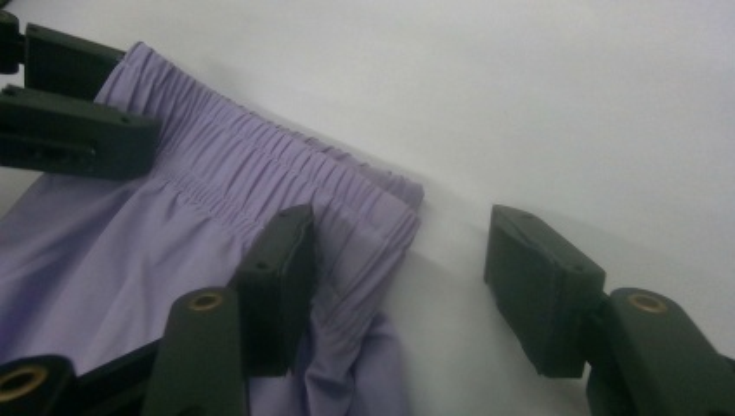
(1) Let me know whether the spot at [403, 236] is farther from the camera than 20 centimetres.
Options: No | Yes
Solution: No
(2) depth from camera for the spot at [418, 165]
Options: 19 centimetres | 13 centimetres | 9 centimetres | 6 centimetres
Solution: 13 centimetres
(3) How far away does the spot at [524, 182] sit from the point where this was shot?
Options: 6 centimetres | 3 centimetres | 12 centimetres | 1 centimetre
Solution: 12 centimetres
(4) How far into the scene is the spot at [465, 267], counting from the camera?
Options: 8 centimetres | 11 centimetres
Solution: 11 centimetres
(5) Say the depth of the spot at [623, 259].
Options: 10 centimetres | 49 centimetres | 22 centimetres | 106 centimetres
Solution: 10 centimetres
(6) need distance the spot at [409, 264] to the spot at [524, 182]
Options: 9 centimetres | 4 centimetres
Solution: 4 centimetres
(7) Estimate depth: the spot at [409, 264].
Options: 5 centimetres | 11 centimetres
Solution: 11 centimetres
